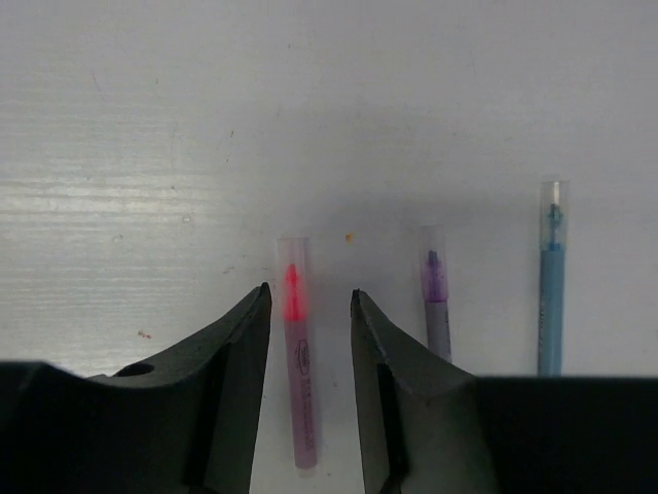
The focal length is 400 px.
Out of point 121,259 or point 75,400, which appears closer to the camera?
point 75,400

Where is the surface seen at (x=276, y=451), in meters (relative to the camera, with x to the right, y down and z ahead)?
(-0.026, 0.102, 0.202)

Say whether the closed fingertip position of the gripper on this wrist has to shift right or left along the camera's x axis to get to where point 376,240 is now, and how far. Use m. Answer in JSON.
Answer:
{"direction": "right", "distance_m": 0.031}

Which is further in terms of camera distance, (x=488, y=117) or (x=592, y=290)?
(x=592, y=290)

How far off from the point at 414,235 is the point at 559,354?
4.33 inches

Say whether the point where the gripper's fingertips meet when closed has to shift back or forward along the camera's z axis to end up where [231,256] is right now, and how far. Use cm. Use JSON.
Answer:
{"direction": "forward", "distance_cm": 4.2}

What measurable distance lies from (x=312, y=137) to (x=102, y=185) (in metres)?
0.098

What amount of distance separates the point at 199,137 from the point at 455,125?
5.08 inches

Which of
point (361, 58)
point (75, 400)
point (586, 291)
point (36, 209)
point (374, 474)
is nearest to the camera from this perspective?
point (75, 400)

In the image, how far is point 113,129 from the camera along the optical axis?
177 millimetres

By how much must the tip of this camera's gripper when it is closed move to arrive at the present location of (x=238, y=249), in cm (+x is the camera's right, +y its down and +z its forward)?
(-3.7, -1.8, 4.2)

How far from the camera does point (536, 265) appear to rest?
0.225m

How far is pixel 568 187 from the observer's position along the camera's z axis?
0.742 ft

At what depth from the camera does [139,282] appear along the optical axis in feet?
0.602

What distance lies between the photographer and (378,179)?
0.203 meters

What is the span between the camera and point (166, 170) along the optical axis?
182 mm

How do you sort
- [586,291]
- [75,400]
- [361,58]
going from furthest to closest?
[586,291] → [361,58] → [75,400]

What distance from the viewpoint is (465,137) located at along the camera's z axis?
0.211m

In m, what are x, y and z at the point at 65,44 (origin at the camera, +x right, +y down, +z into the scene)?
(-0.113, -0.088, 0.171)

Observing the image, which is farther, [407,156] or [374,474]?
[407,156]

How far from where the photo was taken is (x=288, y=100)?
0.191 metres

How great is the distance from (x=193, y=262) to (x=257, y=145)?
63mm

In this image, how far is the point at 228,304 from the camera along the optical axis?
0.631 ft

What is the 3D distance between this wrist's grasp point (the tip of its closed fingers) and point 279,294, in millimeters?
51

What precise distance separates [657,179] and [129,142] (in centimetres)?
29.3

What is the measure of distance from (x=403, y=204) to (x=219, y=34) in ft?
0.389

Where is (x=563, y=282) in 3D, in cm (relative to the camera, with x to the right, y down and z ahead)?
(13.3, 1.8, 22.5)
